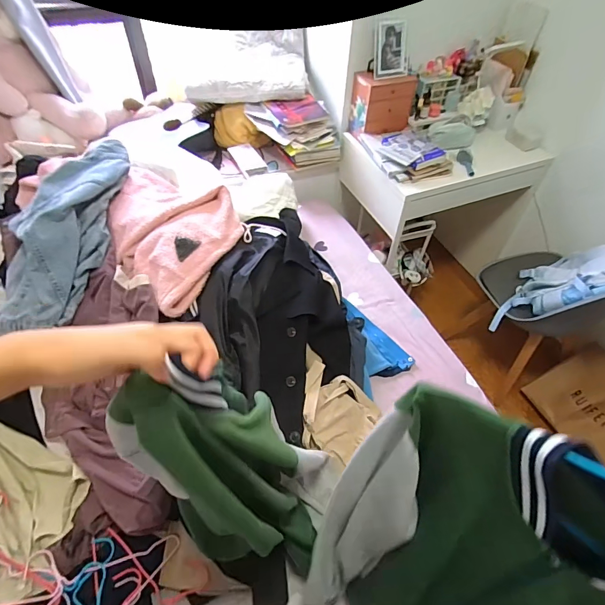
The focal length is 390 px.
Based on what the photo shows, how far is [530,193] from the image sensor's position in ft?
5.63

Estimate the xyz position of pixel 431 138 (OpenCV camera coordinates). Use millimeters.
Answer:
(501, -636, 1499)

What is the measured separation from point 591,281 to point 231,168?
4.614ft

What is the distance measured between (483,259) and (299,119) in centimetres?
127.0

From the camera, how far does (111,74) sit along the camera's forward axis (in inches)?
69.96

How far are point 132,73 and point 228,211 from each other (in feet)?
3.96

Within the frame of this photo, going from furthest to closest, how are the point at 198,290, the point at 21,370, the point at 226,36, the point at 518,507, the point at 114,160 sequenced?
1. the point at 226,36
2. the point at 114,160
3. the point at 198,290
4. the point at 518,507
5. the point at 21,370

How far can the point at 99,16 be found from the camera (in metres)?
1.63

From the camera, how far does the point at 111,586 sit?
815 millimetres

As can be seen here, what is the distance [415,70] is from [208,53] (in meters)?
0.90

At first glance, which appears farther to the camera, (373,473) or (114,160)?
(114,160)

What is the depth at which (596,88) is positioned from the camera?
1527 millimetres

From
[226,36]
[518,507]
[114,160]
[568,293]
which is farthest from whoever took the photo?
[226,36]

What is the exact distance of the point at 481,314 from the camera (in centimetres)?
163.5

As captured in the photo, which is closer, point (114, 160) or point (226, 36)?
point (114, 160)

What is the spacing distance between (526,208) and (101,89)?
201.1 cm

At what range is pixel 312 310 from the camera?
3.481 ft

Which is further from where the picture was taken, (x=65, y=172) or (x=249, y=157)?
(x=249, y=157)

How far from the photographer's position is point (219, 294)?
3.338 ft

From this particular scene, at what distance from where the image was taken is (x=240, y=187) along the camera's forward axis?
1379mm

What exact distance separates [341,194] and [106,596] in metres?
1.64

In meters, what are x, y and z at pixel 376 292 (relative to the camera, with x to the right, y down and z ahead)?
(0.267, -0.036, 1.405)

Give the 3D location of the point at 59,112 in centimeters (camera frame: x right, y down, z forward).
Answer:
(-98.3, -76.9, 156.6)
